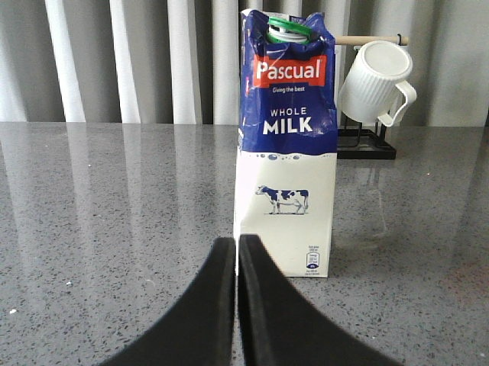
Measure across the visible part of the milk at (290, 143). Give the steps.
Physical span ≈ 6.9 cm
Edge pixels: (238, 141), (336, 145)
Apparent span = √((336 − 238)² + (145 − 141)²) = 98 px
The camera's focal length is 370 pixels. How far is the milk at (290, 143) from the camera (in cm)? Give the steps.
Depth = focal length × physical span / apparent span = 370 × 6.9 / 98 = 26.1 cm
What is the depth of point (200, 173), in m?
0.516
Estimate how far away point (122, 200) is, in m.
0.435
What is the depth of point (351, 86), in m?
0.547
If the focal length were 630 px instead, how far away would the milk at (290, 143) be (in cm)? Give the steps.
Depth = focal length × physical span / apparent span = 630 × 6.9 / 98 = 44.4 cm
